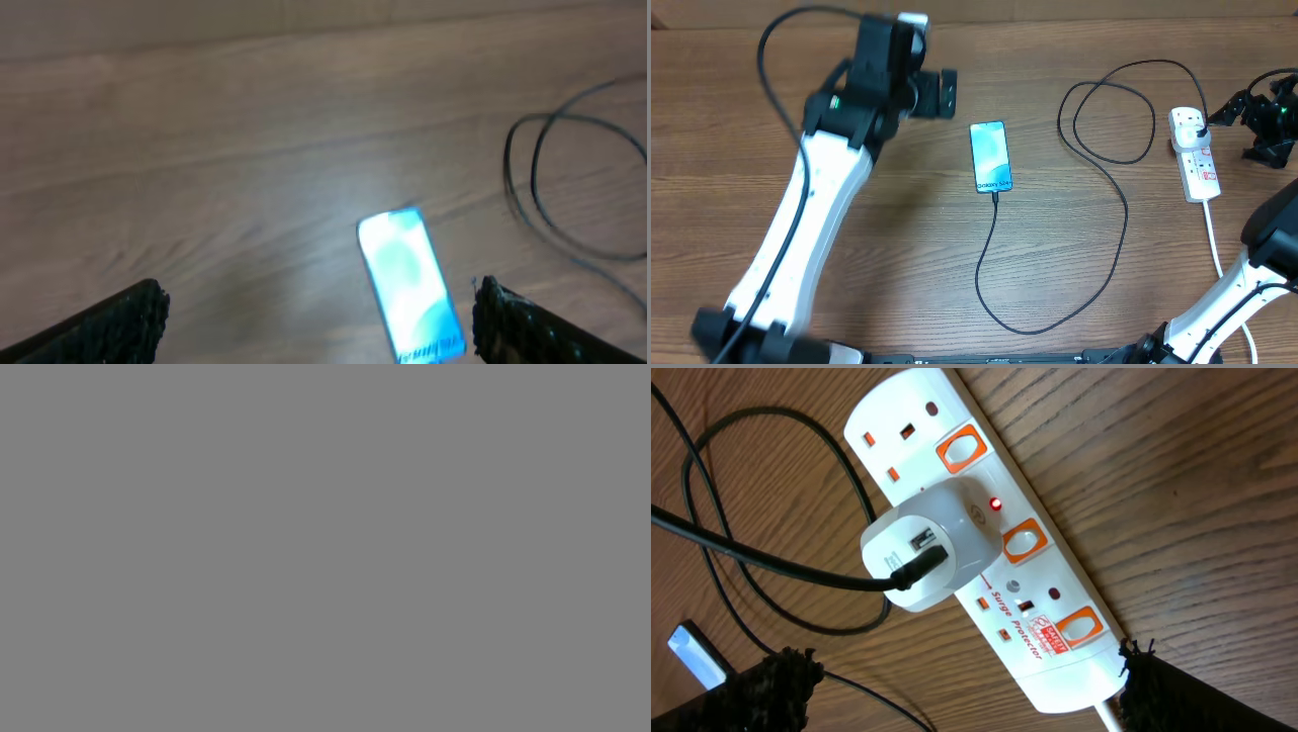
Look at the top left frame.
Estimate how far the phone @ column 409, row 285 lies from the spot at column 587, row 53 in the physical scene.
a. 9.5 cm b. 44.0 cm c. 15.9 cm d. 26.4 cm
b
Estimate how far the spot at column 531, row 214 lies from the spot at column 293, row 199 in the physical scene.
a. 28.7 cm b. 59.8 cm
a
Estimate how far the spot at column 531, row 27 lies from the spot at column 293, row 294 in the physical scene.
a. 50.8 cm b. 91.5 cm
a
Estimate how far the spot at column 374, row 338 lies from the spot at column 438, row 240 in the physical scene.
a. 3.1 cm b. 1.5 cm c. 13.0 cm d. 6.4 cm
c
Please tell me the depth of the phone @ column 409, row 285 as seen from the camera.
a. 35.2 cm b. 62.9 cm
a
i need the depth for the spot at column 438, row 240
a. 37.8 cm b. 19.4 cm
a
